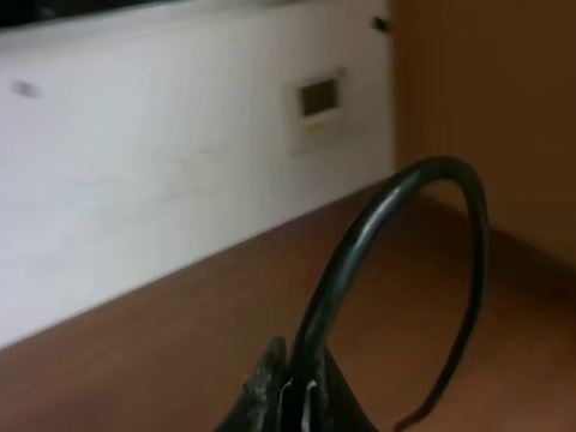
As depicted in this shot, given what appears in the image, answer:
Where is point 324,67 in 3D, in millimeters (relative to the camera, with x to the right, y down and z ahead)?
(64, -255, 666)

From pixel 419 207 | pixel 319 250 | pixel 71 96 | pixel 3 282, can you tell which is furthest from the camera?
pixel 419 207

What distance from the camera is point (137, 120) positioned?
1.812 ft

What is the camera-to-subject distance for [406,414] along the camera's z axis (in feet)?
1.361

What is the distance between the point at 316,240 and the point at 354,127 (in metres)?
0.235

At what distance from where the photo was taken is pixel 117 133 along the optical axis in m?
0.547

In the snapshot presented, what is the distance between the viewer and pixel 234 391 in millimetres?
470

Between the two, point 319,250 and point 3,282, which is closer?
point 3,282

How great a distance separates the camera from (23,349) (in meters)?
0.576

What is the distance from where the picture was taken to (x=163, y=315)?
1.956ft

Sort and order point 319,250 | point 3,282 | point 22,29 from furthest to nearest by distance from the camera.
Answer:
point 319,250 → point 3,282 → point 22,29

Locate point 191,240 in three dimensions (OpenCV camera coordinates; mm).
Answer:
(-165, 42, 675)

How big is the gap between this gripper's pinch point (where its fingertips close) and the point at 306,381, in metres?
0.020

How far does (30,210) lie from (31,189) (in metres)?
0.031

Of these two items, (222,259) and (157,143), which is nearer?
(157,143)

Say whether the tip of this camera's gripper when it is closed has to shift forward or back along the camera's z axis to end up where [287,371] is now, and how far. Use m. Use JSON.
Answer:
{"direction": "back", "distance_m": 0.019}

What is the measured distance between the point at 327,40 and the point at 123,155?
376mm

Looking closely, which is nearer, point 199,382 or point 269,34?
point 199,382

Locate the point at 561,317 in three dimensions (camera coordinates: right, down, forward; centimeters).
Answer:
(35.4, 13.2, 48.9)

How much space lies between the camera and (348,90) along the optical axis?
709mm

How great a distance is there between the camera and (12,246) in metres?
0.537

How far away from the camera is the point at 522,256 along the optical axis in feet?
1.944

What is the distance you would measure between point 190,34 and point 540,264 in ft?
2.007

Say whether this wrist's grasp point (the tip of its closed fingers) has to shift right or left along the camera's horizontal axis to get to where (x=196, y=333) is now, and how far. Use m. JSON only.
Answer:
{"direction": "left", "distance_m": 0.133}

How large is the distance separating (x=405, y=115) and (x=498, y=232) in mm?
283

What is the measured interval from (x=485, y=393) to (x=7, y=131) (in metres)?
0.638

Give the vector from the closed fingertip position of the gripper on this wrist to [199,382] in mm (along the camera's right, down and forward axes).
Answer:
(-112, 172, 392)
